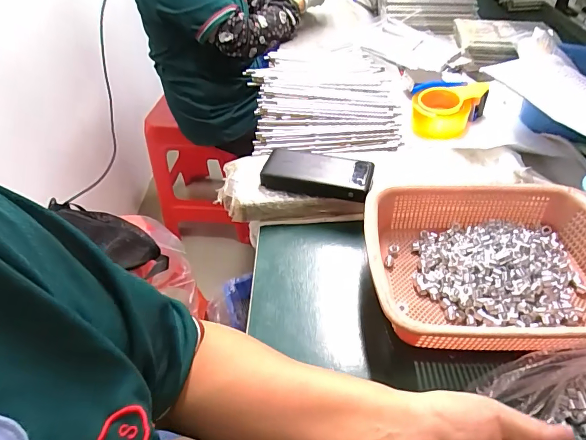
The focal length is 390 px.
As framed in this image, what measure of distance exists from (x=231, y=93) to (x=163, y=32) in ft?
0.689

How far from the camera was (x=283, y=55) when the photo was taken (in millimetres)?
878

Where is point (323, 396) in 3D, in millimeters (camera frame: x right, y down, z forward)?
(24, 132, 291)

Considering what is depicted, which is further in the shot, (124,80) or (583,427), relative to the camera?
(124,80)

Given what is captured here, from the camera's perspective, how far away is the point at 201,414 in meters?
0.317

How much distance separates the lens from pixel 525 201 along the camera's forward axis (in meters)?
0.496

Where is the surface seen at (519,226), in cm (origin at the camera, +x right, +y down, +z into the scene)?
(30.4, 0.9, 50.3)

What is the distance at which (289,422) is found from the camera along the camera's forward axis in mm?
288

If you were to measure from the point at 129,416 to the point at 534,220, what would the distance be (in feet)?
1.694

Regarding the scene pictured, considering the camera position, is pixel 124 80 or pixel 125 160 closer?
pixel 124 80

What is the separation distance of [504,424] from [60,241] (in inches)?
11.97

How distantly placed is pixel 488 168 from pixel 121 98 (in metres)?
1.103

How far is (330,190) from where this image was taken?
20.98 inches

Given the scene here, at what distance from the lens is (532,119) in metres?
0.670

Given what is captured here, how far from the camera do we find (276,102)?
67.9cm

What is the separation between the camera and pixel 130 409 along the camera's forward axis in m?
0.212

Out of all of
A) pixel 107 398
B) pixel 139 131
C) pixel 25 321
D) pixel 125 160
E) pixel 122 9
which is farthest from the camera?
pixel 125 160

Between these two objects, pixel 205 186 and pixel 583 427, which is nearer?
pixel 583 427

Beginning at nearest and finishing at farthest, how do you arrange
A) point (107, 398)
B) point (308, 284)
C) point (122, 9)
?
point (107, 398), point (308, 284), point (122, 9)

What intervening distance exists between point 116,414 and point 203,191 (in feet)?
5.161

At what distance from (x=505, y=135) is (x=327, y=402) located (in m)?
0.677

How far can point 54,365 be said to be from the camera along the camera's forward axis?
186 mm

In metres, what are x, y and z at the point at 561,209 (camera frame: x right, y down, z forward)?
(0.351, -0.014, 0.487)
